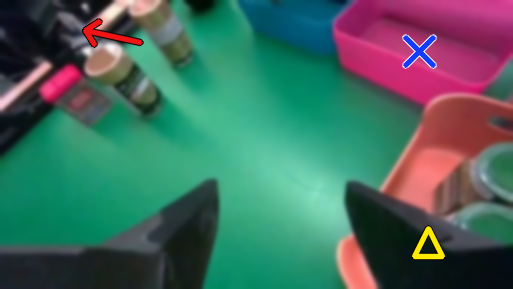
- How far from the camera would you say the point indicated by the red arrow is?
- About 56.1 centimeters.
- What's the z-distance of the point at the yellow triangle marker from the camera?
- Looks like 6.2 centimeters.
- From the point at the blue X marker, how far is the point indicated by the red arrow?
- Close to 64.6 centimeters.
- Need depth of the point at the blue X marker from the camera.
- Depth: 36.2 centimeters.
